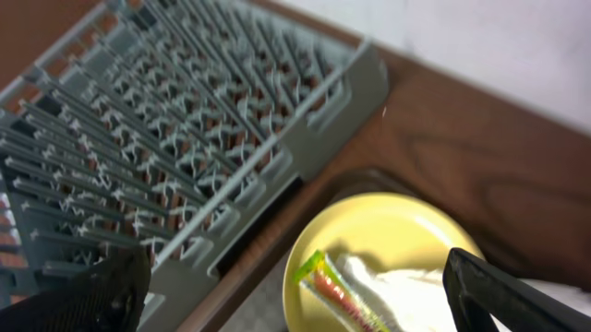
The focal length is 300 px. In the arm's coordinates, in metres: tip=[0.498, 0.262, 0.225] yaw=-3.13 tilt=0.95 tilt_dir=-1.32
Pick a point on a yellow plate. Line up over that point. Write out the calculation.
Yellow plate: pixel (386, 227)
Going straight down, the gripper lands at: (367, 304)
Offset right in the picture ≈ 0.025 m
Offset up in the picture ≈ 0.074 m
Picture right, in the arm's axes = (cos(yaw), sin(yaw)) = (cos(-3.13), sin(-3.13)) = (-1.000, -0.012)
Picture up, in the arm's axes = (-sin(yaw), cos(yaw)) = (0.012, -1.000)
Move = offset right · picture right + offset up · picture up = 0.025 · (-1.000, -0.012) + 0.074 · (0.012, -1.000) = (-0.024, -0.074) m
Goal = tip + move = (0.498, 0.262) + (-0.024, -0.074) = (0.474, 0.188) m
Distance to move = √((-0.024)² + (-0.074)²) = 0.078 m
Lined up before the move (within 0.02 m)? 0.078 ≥ 0.02, so no
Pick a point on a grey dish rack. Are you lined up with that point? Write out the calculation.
Grey dish rack: pixel (201, 109)
Going straight down, the gripper lands at: (367, 304)
Offset right in the picture ≈ -0.213 m
Offset up in the picture ≈ 0.266 m
Picture right, in the arm's axes = (cos(yaw), sin(yaw)) = (cos(-3.13), sin(-3.13)) = (-1.000, -0.012)
Picture up, in the arm's axes = (-sin(yaw), cos(yaw)) = (0.012, -1.000)
Move = offset right · picture right + offset up · picture up = -0.213 · (-1.000, -0.012) + 0.266 · (0.012, -1.000) = (0.216, -0.263) m
Goal = tip + move = (0.498, 0.262) + (0.216, -0.263) = (0.714, -0.001) m
Distance to move = √(0.216² + (-0.263)²) = 0.340 m
Lined up (within 0.02 m)? 0.340 ≥ 0.02, so no
